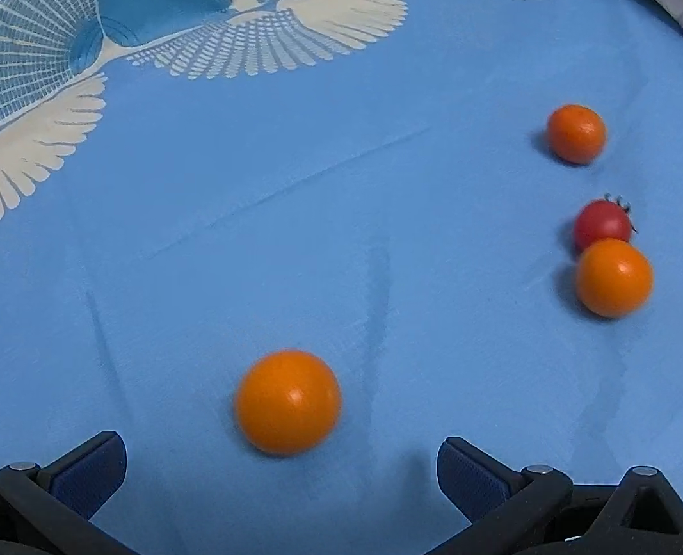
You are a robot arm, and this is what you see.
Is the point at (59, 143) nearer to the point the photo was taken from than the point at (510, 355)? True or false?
False.
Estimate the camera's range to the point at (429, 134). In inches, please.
11.1 in.
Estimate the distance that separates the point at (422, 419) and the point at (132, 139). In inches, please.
10.4 in.
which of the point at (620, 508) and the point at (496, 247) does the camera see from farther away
The point at (496, 247).
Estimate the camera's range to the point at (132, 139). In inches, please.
12.0 in.
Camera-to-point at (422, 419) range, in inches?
6.8 in.
